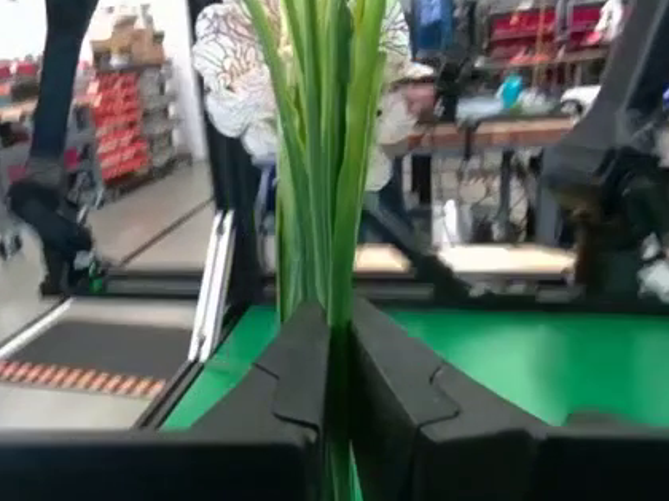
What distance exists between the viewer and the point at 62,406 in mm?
1726

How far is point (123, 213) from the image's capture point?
12.850 feet

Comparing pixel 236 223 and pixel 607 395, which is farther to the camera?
pixel 236 223

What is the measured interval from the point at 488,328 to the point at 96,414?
5.247 ft

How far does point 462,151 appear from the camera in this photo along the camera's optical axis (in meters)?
1.667

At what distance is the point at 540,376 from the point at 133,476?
422 mm

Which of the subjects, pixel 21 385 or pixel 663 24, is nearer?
pixel 663 24

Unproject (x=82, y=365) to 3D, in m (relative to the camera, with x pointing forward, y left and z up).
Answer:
(1.978, 1.015, -0.461)

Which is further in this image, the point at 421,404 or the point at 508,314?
the point at 508,314

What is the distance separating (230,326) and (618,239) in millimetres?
371

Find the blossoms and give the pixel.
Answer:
(247, 51)

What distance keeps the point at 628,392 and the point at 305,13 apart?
390mm

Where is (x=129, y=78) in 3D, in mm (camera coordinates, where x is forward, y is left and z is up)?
(4235, 1763, 1481)

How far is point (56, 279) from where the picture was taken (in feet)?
1.953

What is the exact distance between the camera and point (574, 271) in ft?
1.743

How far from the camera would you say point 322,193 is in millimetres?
103

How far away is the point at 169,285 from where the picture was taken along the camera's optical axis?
0.588 meters

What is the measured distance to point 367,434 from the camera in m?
0.086
